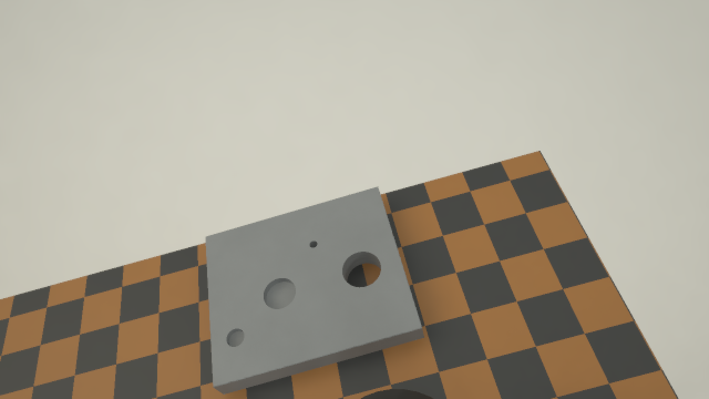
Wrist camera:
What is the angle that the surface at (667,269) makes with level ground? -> Around 0 deg.
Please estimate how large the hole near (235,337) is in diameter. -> Around 1.3 cm.
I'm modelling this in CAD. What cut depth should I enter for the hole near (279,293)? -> Around 0.6 cm.
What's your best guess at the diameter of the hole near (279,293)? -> Around 2.5 cm.
